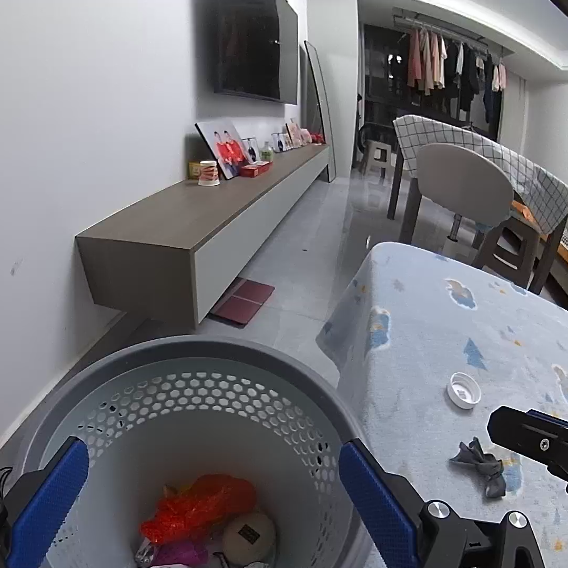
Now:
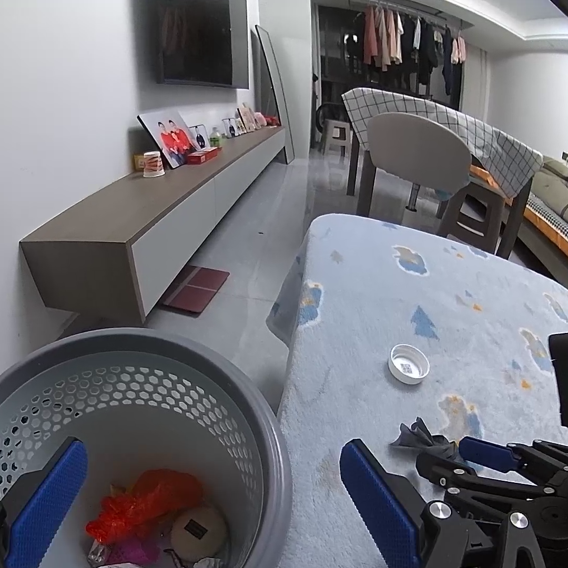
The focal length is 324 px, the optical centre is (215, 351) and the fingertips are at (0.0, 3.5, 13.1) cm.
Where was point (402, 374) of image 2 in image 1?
[459, 399]
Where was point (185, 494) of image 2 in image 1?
[241, 500]
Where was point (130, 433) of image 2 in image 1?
[198, 437]
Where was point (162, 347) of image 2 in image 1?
[250, 356]
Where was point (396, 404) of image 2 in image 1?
[454, 424]
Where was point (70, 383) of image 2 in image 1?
[152, 384]
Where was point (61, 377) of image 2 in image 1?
[144, 378]
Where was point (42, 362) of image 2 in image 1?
[124, 363]
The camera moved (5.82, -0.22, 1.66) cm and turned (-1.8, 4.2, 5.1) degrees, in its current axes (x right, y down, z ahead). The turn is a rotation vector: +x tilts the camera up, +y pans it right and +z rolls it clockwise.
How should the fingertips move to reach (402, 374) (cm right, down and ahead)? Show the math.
Same point in image 1: (459, 399)
Lens distortion: too large to triangulate
Depth ≈ 24.4 cm
Right of the camera ≈ 16.1 cm
Down from the camera ≈ 2.0 cm
Offset = (right, down, depth) - fingertips = (16.1, 2.0, 24.4) - (0.0, 3.5, 13.1) = (16.1, -1.5, 11.3) cm
Between the fingers? no
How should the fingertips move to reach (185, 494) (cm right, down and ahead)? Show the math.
Same point in image 1: (241, 500)
Lens distortion: too large to triangulate
Depth ≈ 35.8 cm
Right of the camera ≈ -3.5 cm
Down from the camera ≈ 17.1 cm
Offset = (right, down, depth) - fingertips = (-3.5, 17.1, 35.8) - (0.0, 3.5, 13.1) = (-3.5, 13.6, 22.7) cm
Between the fingers? no
